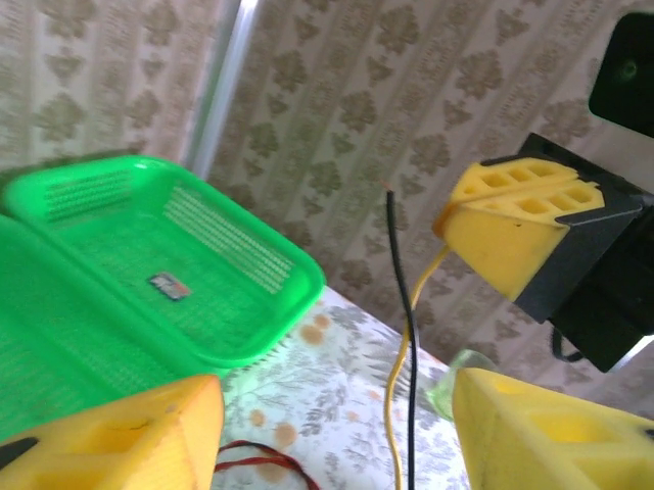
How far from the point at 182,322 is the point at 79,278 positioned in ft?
0.521

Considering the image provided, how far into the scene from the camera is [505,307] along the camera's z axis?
2.279 ft

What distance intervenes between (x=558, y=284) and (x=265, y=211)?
0.699 meters

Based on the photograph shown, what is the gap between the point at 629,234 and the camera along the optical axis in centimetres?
15.9

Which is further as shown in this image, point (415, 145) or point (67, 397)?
point (415, 145)

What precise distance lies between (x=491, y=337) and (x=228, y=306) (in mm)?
471

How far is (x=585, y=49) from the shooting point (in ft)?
1.727

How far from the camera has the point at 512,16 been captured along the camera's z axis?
0.542 m

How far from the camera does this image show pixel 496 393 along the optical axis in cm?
7.7

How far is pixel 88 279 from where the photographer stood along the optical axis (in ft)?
1.335

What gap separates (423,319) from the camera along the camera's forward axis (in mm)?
765

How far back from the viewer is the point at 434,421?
59.8 centimetres

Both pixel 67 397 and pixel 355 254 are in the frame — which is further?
pixel 355 254

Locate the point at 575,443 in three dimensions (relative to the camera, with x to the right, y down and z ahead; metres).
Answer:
(0.038, 0.031, 0.061)

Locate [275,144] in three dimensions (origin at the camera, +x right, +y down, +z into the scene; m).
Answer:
(-0.103, -0.190, 0.747)

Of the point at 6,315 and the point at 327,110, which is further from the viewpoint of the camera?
the point at 327,110

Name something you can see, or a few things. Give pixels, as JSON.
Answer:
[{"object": "black strand", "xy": [413, 371]}]

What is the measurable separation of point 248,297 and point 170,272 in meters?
0.124
